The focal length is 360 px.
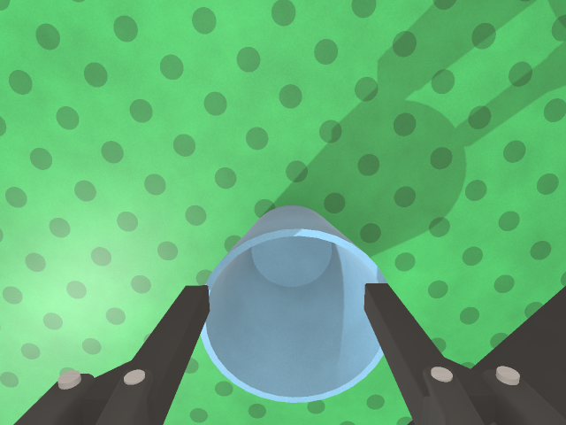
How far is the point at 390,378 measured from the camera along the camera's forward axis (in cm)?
26.1

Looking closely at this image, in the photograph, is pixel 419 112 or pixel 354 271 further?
pixel 419 112

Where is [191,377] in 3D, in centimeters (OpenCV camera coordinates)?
(-6.7, 12.0, 26.1)

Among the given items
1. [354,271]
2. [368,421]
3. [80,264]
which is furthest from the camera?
[368,421]

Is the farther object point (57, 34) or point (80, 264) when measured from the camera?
point (80, 264)

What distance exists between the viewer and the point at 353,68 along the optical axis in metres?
0.206

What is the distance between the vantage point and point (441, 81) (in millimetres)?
207

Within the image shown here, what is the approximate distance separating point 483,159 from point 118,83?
22.2 cm

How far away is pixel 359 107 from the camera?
0.693 feet

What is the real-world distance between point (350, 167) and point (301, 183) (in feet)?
0.105

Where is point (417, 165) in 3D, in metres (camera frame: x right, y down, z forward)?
(0.083, -0.029, 0.220)

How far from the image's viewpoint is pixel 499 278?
0.789 feet

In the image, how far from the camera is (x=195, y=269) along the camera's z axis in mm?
239

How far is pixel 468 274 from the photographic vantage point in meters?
0.240

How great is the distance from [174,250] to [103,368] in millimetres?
109

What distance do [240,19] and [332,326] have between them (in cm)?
17.5

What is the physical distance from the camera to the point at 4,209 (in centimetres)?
22.8
